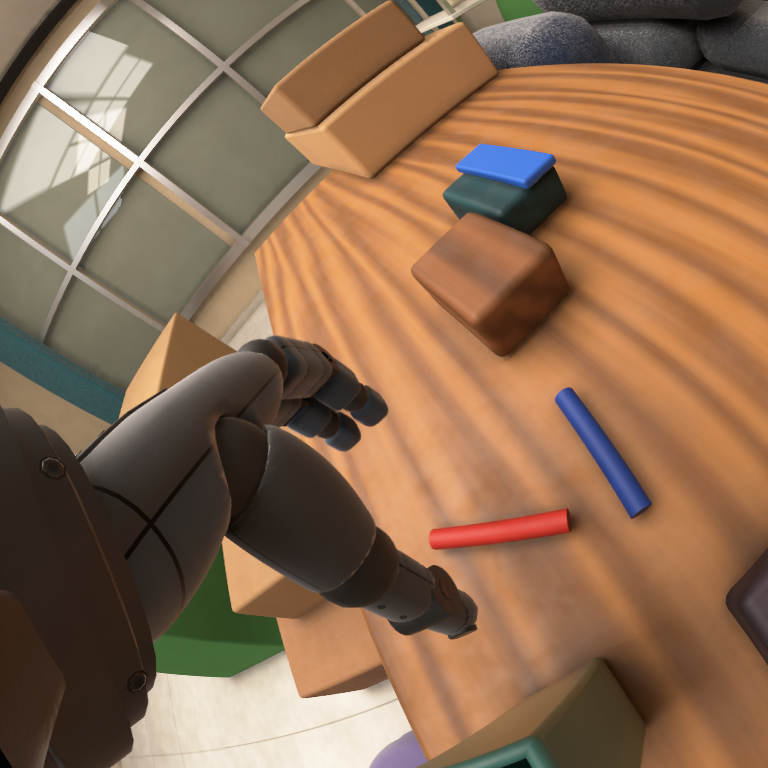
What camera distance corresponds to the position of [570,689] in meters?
0.104

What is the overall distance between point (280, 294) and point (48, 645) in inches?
28.82

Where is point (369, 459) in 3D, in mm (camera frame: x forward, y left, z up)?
(350, 14, -71)

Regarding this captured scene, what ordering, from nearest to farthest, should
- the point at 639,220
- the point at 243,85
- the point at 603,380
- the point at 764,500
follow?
the point at 764,500 → the point at 603,380 → the point at 639,220 → the point at 243,85

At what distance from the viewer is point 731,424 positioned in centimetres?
16.3

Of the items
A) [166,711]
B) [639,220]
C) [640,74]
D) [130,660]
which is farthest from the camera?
[166,711]

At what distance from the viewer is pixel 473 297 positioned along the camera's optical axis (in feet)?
0.903

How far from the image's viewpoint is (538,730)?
0.226 feet

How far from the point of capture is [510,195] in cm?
32.1

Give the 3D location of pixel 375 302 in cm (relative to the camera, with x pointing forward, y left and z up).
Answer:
(47.0, 1.1, 10.4)

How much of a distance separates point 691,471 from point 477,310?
18.7 centimetres

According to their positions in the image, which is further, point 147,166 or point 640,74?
point 147,166

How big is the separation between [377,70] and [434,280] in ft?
2.081

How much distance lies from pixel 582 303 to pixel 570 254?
0.062m

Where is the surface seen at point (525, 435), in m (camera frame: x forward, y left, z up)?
(0.261, -0.104, -0.038)

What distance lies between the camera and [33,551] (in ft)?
0.077

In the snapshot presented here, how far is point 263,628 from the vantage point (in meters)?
1.164

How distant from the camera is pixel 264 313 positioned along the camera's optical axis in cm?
290.0

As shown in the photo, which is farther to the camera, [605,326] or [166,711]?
[166,711]

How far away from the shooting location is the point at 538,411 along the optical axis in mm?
263

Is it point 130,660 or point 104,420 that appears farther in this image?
point 104,420

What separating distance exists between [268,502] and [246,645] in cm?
143.1

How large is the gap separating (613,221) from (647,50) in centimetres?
87.0
